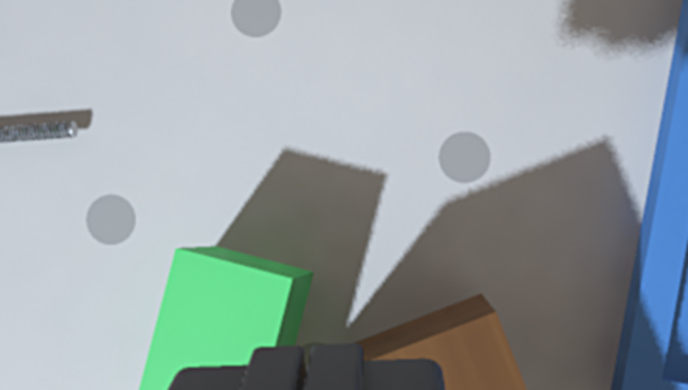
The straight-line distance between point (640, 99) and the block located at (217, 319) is 10.4cm.
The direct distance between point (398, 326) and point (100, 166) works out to 7.9cm.
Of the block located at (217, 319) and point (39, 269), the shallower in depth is the block located at (217, 319).
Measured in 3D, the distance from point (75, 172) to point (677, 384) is 14.3cm.
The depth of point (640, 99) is 19.1cm.
